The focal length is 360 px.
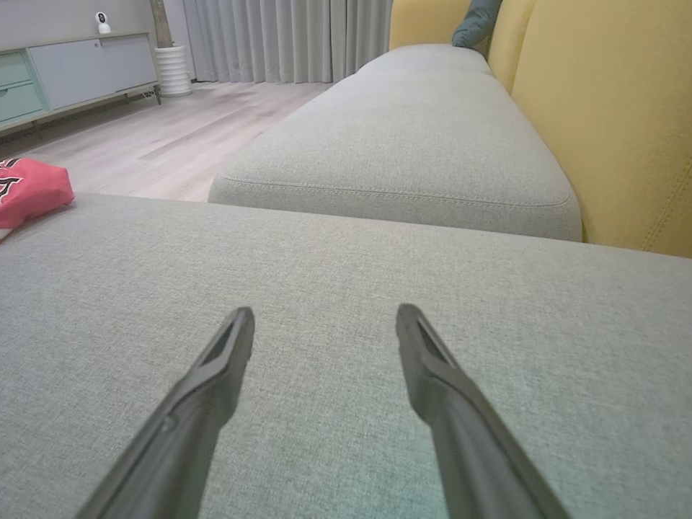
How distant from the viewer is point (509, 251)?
292mm

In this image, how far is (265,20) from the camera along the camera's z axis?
339.1 cm

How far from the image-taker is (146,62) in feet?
8.688

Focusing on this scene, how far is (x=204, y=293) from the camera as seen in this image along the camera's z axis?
0.753ft

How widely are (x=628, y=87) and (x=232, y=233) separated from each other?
52.3cm

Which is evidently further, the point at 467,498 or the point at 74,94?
the point at 74,94

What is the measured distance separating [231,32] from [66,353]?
4.112m

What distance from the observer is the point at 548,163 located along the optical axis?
0.566 metres

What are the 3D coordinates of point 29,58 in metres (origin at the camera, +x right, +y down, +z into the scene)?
(-1.705, -1.096, 1.809)

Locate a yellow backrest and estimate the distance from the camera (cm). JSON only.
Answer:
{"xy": [651, 122], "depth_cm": 41.5}

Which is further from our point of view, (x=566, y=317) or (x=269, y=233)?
(x=269, y=233)

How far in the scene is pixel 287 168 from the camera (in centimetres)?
54.3

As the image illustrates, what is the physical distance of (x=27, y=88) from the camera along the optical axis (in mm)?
1826

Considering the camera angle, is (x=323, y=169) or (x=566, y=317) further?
(x=323, y=169)

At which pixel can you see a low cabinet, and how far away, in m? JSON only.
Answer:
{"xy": [3, 80], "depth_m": 1.700}

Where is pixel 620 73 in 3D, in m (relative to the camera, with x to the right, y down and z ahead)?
(0.366, -0.248, 0.505)

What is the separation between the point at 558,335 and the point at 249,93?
3.483m

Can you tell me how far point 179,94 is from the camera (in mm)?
3141

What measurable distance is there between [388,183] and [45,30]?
2.956 meters
